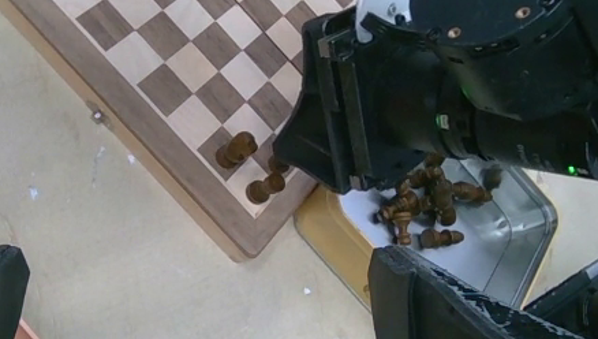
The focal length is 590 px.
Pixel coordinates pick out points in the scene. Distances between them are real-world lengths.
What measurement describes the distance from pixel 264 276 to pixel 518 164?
220mm

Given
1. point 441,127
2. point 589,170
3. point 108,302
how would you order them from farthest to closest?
point 108,302
point 441,127
point 589,170

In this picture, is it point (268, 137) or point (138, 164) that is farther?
point (268, 137)

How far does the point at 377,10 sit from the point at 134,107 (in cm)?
18.2

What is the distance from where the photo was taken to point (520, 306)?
51.5 centimetres

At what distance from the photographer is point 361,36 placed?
29.8cm

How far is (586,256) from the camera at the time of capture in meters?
0.645

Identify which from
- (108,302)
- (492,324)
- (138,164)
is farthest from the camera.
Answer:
(138,164)

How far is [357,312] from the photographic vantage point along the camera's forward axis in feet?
1.540

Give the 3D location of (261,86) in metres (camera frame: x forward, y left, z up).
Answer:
(0.451, 0.030, 0.064)

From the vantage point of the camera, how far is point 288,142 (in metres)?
0.381

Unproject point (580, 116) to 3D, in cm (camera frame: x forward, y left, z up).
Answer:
(23.5, -10.6, 2.0)

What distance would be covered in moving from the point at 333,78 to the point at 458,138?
70 millimetres

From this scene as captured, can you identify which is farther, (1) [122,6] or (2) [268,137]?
(2) [268,137]

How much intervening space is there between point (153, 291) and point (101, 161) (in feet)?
0.312

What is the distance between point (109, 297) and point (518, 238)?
37.8cm

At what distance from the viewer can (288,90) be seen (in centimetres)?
46.5

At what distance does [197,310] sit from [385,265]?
0.281 metres

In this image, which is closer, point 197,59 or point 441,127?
point 441,127

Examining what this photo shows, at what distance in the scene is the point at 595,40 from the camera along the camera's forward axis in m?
0.202

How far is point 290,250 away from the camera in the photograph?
45.2 centimetres

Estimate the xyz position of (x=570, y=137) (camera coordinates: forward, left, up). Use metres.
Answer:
(0.243, -0.106, 0.013)

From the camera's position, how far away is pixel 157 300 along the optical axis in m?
0.387
